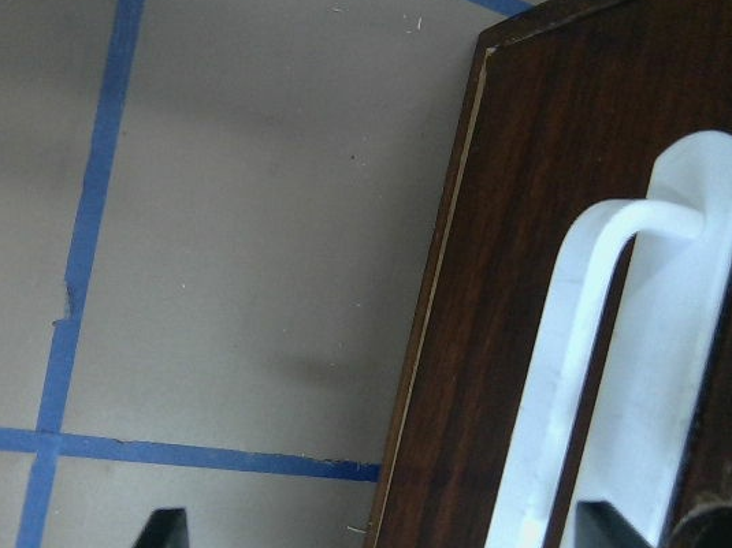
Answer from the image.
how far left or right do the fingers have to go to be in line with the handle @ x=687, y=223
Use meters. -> 0.075 m to the right
